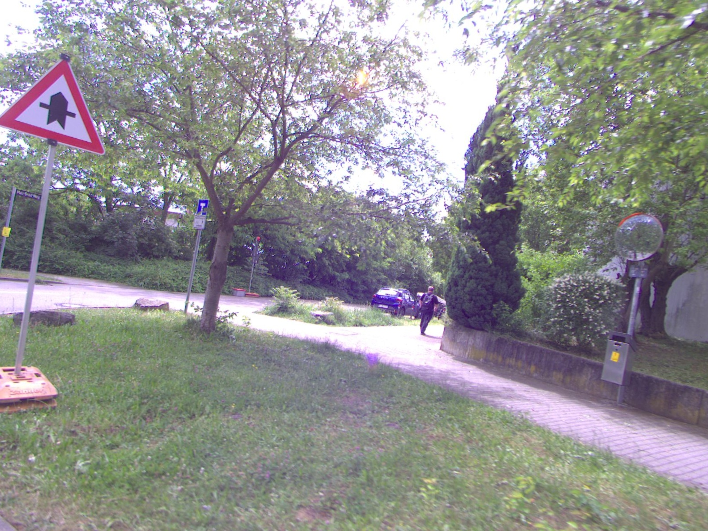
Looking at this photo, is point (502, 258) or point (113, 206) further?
point (113, 206)

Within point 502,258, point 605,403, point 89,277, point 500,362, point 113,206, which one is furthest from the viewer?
point 113,206

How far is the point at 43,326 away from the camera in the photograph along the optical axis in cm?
659

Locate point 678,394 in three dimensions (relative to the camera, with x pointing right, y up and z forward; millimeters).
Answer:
(5289, -2022, 7086)

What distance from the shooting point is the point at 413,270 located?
46.2 m

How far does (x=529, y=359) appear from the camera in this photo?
946 centimetres

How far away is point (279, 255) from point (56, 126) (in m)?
23.0

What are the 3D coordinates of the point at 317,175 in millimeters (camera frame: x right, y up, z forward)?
(-700, 1682, 8502)

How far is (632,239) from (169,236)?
1965 centimetres

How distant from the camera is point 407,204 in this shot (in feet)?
30.0

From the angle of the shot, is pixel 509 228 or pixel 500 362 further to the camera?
pixel 509 228

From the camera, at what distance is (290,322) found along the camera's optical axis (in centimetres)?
1377

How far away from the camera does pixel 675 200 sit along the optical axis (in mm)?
8597

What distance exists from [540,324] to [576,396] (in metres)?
2.52

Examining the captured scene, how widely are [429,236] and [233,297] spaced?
1485cm

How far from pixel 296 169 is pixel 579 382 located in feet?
22.6

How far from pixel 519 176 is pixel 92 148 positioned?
382cm

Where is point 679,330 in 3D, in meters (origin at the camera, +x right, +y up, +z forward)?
(9.22, -1.77, 12.35)

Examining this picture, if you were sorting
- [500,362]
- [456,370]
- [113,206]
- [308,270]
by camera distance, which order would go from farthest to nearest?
[308,270], [113,206], [500,362], [456,370]

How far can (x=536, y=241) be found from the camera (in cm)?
1897

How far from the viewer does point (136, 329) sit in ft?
25.2

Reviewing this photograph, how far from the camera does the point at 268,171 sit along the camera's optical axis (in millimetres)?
8986

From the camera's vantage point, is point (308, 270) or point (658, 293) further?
point (308, 270)
